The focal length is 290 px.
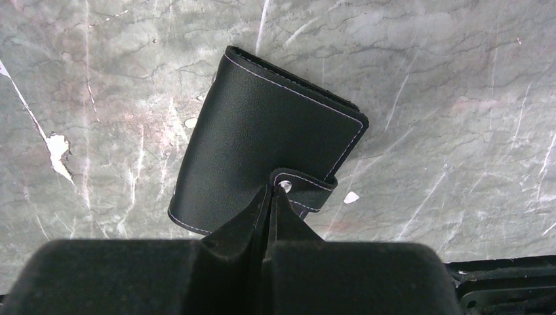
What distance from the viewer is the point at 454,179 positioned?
6.90 inches

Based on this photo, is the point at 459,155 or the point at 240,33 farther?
the point at 459,155

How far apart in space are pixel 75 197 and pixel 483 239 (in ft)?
0.918

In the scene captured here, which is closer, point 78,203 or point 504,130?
point 504,130

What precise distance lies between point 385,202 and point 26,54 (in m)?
0.211

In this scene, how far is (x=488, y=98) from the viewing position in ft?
0.488

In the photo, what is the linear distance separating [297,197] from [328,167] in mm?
23

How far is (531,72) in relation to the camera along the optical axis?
0.466ft

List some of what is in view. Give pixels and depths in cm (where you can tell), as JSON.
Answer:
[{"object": "card holder", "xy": [262, 137], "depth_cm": 14.0}, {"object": "snap button", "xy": [285, 186]}]

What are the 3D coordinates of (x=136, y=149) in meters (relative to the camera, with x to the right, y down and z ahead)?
(-0.084, -0.004, 0.162)

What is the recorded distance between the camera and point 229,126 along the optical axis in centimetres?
13.8

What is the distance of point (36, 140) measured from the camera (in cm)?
15.8

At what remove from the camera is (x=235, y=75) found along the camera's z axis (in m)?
0.126

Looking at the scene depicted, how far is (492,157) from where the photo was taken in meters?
0.168

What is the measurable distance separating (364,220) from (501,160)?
0.090 meters

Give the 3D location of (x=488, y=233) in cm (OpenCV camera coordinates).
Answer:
(14.6, 5.5, 20.0)

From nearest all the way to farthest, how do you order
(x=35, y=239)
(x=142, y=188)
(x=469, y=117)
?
(x=469, y=117)
(x=142, y=188)
(x=35, y=239)

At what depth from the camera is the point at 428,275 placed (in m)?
0.031
